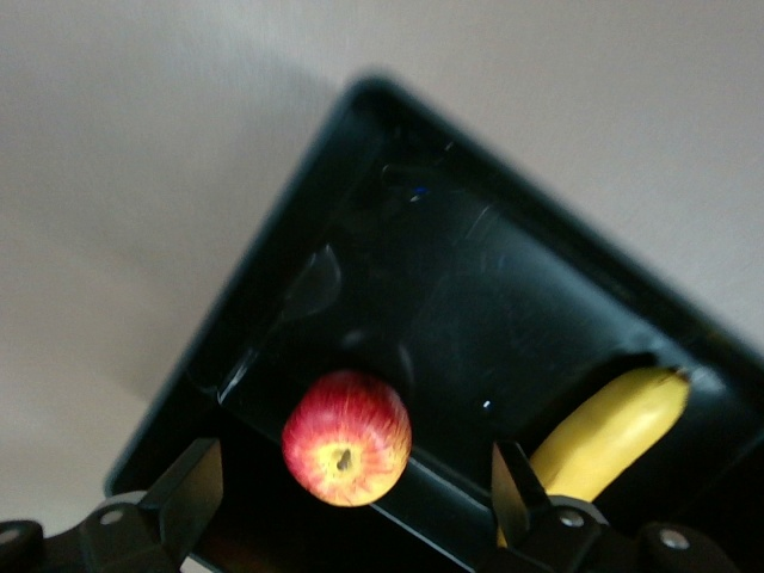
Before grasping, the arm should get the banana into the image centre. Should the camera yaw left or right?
right
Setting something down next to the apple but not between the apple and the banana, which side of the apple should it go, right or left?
left
